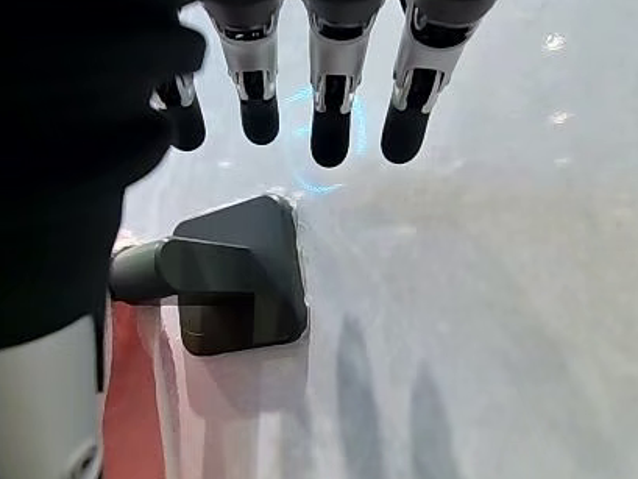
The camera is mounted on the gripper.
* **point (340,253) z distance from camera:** 282 mm
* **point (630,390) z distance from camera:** 207 mm
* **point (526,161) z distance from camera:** 247 mm
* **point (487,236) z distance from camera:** 247 mm
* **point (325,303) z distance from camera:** 278 mm
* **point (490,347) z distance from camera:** 235 mm
